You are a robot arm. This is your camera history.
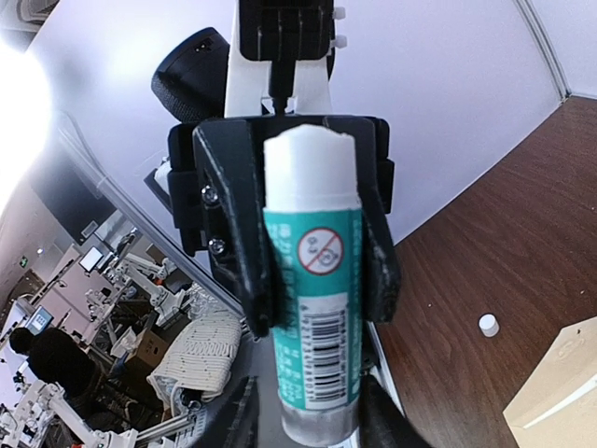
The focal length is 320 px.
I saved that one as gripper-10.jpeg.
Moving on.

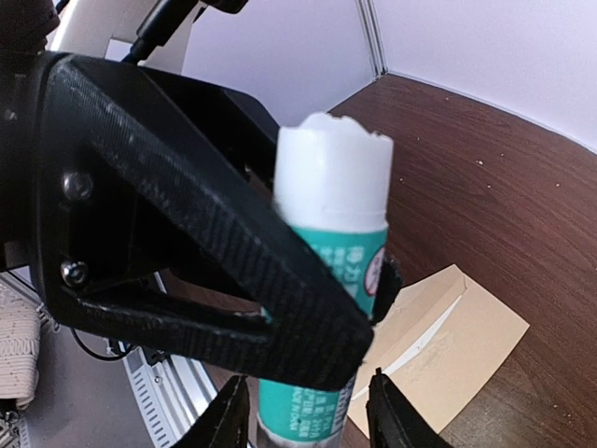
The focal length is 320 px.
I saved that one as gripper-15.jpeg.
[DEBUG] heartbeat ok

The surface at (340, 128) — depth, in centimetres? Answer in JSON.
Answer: {"answer_cm": 5.1}
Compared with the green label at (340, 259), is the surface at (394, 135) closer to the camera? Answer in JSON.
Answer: {"answer": false}
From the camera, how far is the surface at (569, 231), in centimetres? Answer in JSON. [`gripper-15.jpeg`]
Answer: {"answer_cm": 33.8}
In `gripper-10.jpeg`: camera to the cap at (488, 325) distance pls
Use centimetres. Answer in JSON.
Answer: {"answer_cm": 35.3}
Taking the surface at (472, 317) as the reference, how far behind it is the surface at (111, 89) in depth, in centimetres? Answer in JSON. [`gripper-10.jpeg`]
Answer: {"answer_cm": 13.3}
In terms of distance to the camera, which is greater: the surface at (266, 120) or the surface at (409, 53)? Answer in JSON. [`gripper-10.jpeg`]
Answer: {"answer": "surface at (409, 53)"}
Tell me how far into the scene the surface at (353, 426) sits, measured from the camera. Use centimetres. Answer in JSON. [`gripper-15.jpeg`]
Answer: {"answer_cm": 29.3}
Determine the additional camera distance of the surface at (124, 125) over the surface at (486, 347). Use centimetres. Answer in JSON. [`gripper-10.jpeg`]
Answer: {"answer_cm": 21.9}
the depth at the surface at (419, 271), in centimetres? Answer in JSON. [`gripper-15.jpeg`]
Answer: {"answer_cm": 38.8}
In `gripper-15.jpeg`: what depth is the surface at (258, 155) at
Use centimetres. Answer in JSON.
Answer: {"answer_cm": 9.0}
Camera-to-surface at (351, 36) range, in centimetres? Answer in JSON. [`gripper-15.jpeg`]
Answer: {"answer_cm": 69.2}
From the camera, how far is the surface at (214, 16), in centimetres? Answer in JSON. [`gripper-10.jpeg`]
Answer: {"answer_cm": 50.4}
